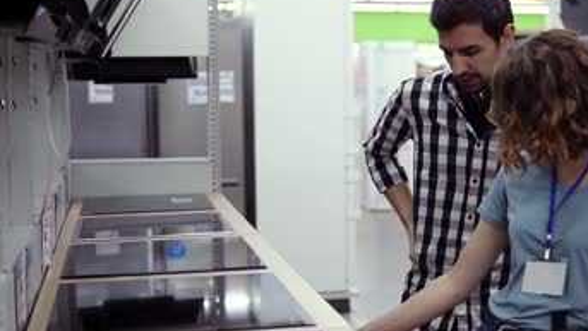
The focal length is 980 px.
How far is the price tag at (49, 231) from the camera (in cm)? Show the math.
Endpoints: (48, 203), (48, 265)
Real span ≈ 17.4 cm
Span in the image = 265 − 203 = 62 px
Depth = focal length × real span / span in the image = 980 × 17.4 / 62 = 275.0 cm
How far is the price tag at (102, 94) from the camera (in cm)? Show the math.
Endpoints: (87, 93), (114, 93)
Real span ≈ 12.5 cm
Span in the image = 114 − 87 = 27 px
Depth = focal length × real span / span in the image = 980 × 12.5 / 27 = 453.7 cm
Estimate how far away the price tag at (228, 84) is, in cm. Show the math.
Endpoints: (226, 70), (227, 103)
Real span ≈ 21.1 cm
Span in the image = √((227 − 226)² + (103 − 70)²) = 33 px
Depth = focal length × real span / span in the image = 980 × 21.1 / 33 = 626.6 cm
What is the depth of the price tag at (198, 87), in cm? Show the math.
Endpoints: (201, 70), (201, 104)
Real span ≈ 18.3 cm
Span in the image = 104 − 70 = 34 px
Depth = focal length × real span / span in the image = 980 × 18.3 / 34 = 527.5 cm
